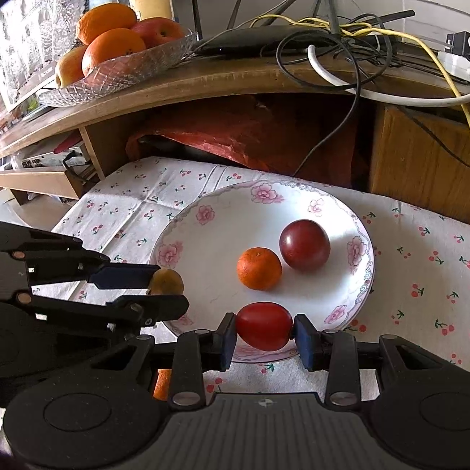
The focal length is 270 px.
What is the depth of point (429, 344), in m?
0.172
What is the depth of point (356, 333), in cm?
19.0
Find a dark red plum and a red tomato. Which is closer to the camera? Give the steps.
Dark red plum: at (304, 245), depth ≈ 20.2 cm
Red tomato: at (264, 326), depth ≈ 13.7 cm
Comparison: 13.7 < 20.2
Closer: red tomato
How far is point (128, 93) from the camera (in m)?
0.230
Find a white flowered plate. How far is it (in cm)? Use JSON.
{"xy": [215, 239], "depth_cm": 25.5}
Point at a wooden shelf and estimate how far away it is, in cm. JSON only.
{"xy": [230, 83], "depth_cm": 21.5}
